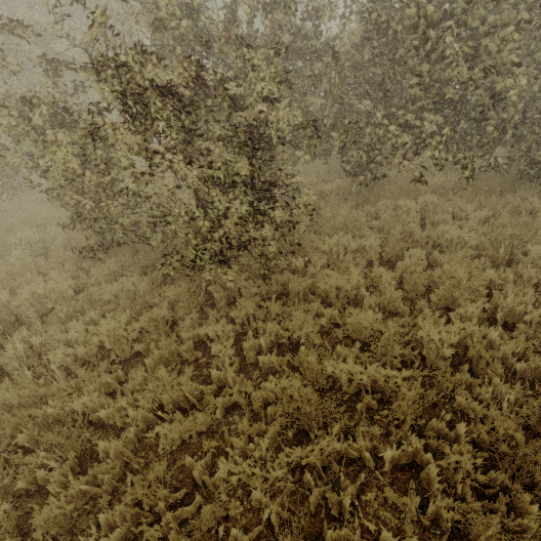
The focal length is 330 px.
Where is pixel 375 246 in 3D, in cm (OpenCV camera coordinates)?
(208, -46, 631)

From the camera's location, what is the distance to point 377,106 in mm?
7743

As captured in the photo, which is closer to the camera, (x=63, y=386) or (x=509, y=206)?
(x=63, y=386)

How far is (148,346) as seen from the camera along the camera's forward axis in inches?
207

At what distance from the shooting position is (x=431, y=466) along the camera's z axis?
317 centimetres

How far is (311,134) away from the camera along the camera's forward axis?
4988 mm

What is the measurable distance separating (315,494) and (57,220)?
8.97 meters

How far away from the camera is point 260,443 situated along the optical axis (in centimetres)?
335

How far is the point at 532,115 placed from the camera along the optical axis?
258 inches

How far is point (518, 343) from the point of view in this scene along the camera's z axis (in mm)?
4075

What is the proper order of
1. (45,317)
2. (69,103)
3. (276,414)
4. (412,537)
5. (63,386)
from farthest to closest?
(45,317)
(69,103)
(63,386)
(276,414)
(412,537)

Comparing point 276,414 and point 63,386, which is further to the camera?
point 63,386

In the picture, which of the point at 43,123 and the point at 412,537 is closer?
the point at 412,537

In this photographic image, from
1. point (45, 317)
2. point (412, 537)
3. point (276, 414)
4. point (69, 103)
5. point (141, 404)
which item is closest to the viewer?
point (412, 537)

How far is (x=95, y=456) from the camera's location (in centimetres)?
406

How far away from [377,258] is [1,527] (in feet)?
21.2

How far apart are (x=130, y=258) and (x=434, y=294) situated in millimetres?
5675

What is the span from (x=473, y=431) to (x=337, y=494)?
169 centimetres

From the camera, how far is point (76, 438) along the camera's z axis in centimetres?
390

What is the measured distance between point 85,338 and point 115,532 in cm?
292

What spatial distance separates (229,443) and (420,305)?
3.62 meters

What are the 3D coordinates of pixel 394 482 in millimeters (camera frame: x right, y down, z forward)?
(1344, 2274, 3373)

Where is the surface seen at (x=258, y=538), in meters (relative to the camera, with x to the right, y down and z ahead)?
(-0.11, 2.63, 3.16)
